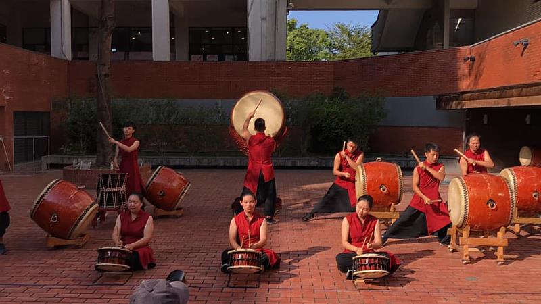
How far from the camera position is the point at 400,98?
57.6ft

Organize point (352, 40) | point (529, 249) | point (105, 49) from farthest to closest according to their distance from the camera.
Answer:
1. point (352, 40)
2. point (105, 49)
3. point (529, 249)

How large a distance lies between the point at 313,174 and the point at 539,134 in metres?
6.26

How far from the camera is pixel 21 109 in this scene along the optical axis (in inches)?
637

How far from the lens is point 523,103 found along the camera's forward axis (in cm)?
902

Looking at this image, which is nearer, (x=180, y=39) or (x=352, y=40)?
(x=180, y=39)

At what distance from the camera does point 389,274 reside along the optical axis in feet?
18.8

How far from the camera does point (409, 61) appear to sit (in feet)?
56.6

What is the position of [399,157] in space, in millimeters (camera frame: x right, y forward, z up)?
(4476, 17141, -176)

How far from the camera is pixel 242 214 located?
18.8ft

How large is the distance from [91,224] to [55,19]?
15282 millimetres

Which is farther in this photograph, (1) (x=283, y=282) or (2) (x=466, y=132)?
(2) (x=466, y=132)

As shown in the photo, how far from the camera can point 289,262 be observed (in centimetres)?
631

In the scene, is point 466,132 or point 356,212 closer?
point 356,212

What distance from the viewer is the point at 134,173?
8148mm

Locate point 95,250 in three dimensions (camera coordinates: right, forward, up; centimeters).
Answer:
(-239, 671, -134)

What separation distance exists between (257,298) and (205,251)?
1819 mm

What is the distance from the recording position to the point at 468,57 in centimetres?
1556

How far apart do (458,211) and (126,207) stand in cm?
472

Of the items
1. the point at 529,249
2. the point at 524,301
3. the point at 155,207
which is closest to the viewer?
the point at 524,301

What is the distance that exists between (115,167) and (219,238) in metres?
2.22

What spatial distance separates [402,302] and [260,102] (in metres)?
4.83

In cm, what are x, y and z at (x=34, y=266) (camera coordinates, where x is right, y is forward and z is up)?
(-289, 602, -140)
